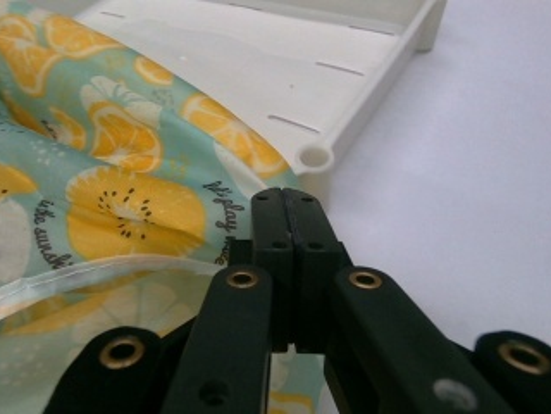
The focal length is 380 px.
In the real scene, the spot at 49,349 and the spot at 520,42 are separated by 32.4 cm, point to point.
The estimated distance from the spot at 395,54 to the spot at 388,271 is 11.6 cm.
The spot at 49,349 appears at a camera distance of 12.3 cm.
